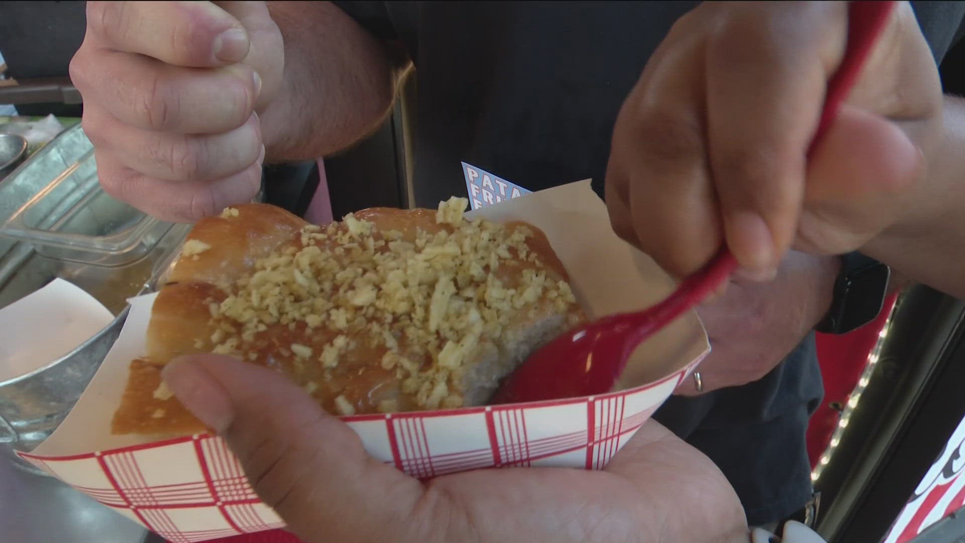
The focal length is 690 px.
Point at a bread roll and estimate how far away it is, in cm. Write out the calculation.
Pixel: (356, 306)
Opposite edges: (148, 330), (568, 291)
Size in pixels = √((568 - 148)² + (330 - 291)²) = 422 px
True size ≈ 12.0 cm
Depth = focal length · true size / size in pixels = 690 · 12.0 / 422 = 19.6 cm
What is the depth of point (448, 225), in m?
0.22
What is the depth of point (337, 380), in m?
0.19
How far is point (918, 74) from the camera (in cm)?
14.3
